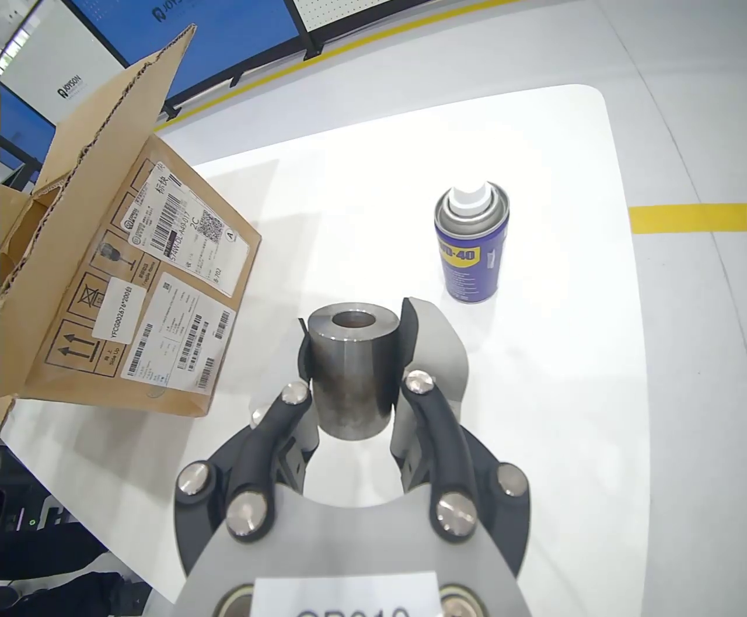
Input: Measure the width of the nearby blue spray can near <473, 246> from the image. Roughly is fine.
Output: I'd estimate 42 millimeters.
Input: Hey, which is nearer the camera, the white bench near <554, 410> or the grey hollow steel cylinder near <351, 375>?
Output: The grey hollow steel cylinder is the nearer one.
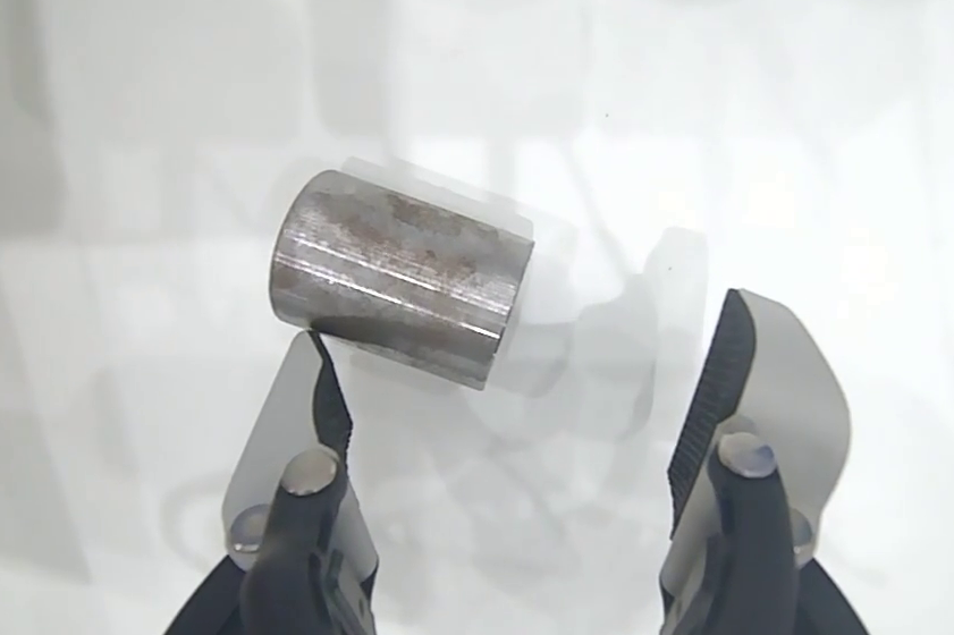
Input: Measure the width of the rusty steel cylinder near <398, 282> from the image. Roughly is fine.
Output: I'd estimate 35 millimeters.
